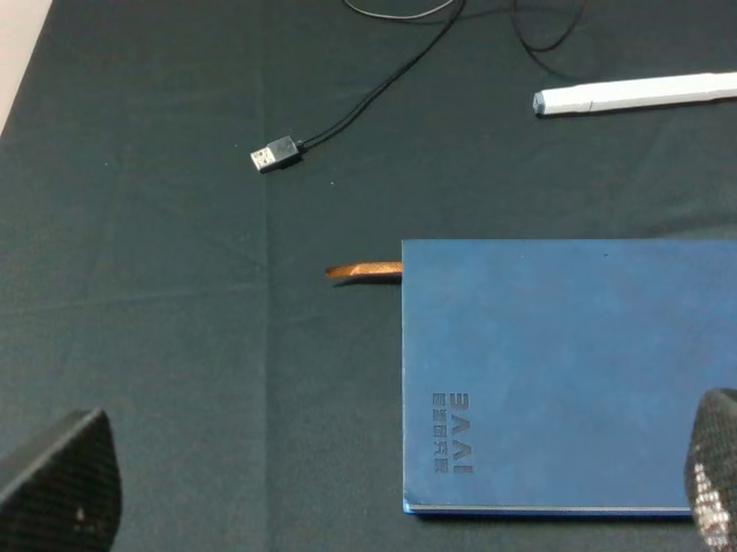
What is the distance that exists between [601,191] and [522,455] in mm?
190

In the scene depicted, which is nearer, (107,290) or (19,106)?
(107,290)

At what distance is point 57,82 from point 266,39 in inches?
6.12

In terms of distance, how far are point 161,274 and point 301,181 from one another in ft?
0.352

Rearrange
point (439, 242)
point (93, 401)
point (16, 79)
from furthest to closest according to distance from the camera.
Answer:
point (16, 79) → point (439, 242) → point (93, 401)

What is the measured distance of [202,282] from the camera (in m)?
0.416

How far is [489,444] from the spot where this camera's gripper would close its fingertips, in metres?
0.233

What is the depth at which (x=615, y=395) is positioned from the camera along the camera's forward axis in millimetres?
356

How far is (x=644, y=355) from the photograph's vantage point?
367 millimetres

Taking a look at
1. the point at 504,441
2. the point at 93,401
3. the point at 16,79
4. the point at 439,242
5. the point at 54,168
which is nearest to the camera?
the point at 504,441

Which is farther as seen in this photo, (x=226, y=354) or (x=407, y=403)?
(x=226, y=354)

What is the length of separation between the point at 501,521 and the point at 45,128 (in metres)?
0.395

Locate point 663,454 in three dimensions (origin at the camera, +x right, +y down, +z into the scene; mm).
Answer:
(139, 85, 339)

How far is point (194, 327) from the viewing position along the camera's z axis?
0.399m

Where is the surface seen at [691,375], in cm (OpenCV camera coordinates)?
(16.2, 4.9, 36.0)

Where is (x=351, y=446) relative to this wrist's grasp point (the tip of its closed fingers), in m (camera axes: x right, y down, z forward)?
(-0.015, 0.055, 0.233)

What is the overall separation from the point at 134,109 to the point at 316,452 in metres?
0.288

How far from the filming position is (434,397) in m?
0.358

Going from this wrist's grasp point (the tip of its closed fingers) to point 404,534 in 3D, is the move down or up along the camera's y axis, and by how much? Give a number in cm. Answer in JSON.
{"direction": "down", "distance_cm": 9.1}

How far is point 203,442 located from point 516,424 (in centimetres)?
16.0

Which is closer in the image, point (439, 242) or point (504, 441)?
point (504, 441)

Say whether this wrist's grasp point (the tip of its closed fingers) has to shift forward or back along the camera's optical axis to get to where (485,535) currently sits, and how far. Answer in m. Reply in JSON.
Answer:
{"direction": "forward", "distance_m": 0.207}

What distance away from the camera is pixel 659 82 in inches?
18.71

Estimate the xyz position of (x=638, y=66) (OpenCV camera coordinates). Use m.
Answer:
(0.190, -0.153, 0.506)

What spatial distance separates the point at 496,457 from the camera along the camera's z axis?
34.1 cm

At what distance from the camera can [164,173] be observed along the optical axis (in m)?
0.464

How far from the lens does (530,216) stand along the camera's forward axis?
435 millimetres
